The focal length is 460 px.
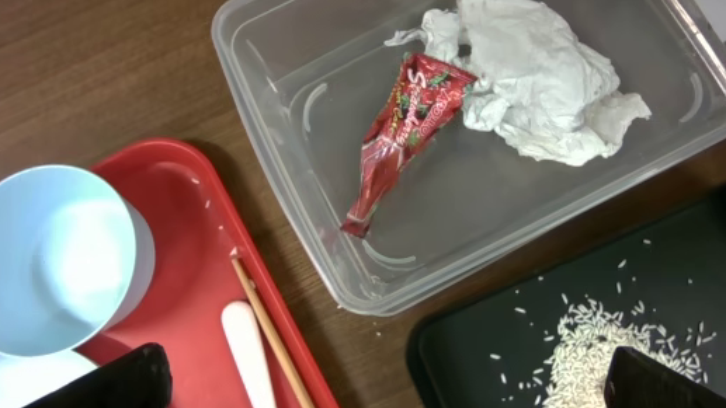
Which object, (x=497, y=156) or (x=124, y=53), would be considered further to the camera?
(x=124, y=53)

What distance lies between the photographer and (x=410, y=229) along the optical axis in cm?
31.8

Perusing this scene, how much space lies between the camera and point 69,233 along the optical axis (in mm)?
337

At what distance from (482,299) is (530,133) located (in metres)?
0.116

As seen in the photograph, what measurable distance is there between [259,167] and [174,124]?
0.076 meters

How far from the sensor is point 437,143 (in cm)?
32.7

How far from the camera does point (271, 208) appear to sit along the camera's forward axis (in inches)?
13.13

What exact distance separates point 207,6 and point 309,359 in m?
0.283

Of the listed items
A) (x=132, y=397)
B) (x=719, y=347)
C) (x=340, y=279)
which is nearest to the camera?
(x=132, y=397)

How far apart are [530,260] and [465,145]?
0.093m

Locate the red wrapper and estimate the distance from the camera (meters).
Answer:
[399, 139], 0.313 meters

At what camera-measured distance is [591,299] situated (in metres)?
0.299

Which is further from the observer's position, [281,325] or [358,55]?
[358,55]

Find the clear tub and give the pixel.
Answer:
(294, 34)

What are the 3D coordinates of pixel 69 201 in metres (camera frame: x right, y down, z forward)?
(-0.206, -0.002, 0.329)

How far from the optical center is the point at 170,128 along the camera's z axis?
0.352 metres

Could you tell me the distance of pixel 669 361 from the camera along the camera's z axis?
0.287 metres

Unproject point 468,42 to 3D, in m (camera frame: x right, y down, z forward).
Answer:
(0.073, -0.112, 0.312)

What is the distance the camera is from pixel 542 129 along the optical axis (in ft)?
0.933

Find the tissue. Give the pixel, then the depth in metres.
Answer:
[539, 55], 0.263 metres
